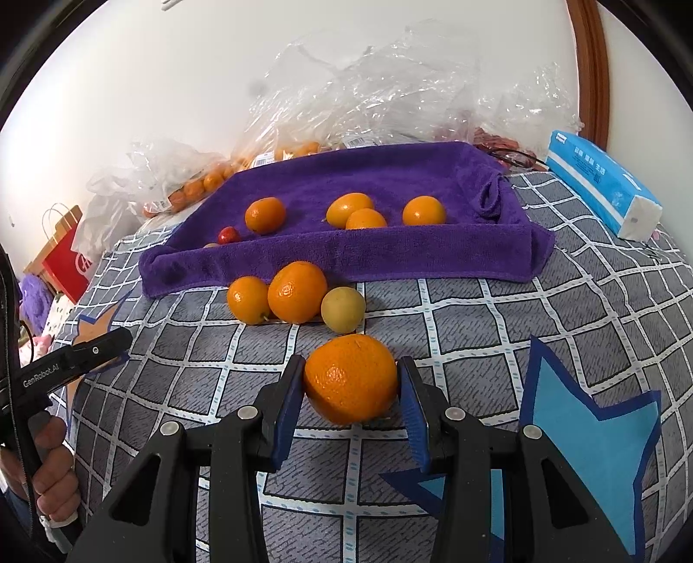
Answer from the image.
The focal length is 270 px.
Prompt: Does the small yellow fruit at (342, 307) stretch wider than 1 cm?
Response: yep

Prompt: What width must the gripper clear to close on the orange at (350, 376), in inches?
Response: approx. 1.5 in

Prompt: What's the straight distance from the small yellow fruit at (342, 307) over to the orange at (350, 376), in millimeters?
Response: approx. 56 mm

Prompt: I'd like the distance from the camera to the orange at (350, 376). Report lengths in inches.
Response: approx. 3.9 in

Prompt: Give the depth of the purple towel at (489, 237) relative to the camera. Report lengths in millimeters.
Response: approx. 151 mm

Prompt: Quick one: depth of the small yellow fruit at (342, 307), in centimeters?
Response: approx. 14.9 cm

